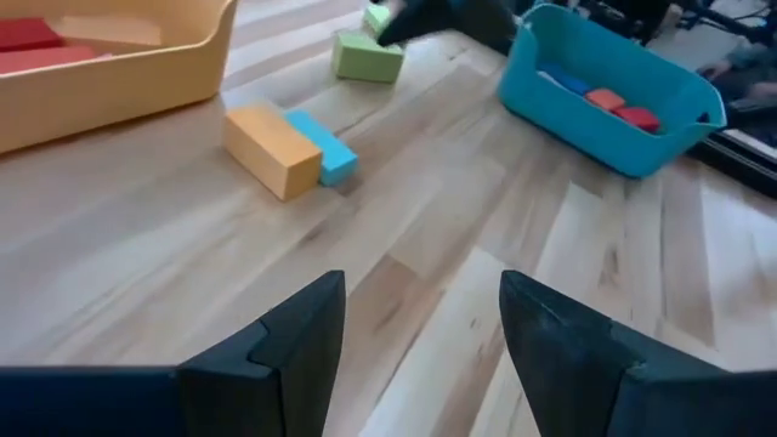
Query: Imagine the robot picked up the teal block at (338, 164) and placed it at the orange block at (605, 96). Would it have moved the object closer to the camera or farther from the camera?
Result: farther
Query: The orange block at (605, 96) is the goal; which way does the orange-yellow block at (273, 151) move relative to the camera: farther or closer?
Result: farther
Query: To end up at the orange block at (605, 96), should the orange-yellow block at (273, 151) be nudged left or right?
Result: right
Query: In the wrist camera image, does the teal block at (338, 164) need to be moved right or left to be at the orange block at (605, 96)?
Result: right
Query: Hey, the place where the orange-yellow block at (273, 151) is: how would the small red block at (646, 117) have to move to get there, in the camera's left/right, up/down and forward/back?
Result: 0.357 meters to the left / 0.076 meters down / 0.206 meters back
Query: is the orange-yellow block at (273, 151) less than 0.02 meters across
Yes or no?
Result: no
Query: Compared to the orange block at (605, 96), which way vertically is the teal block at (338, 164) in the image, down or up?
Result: down
